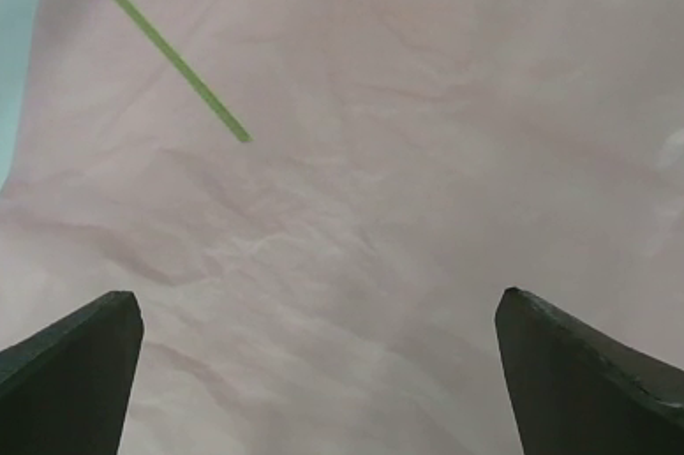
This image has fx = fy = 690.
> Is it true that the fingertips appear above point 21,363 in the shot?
yes
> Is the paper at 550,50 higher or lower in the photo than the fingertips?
higher
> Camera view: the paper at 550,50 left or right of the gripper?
right
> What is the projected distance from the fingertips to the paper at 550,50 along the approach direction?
24.5 cm
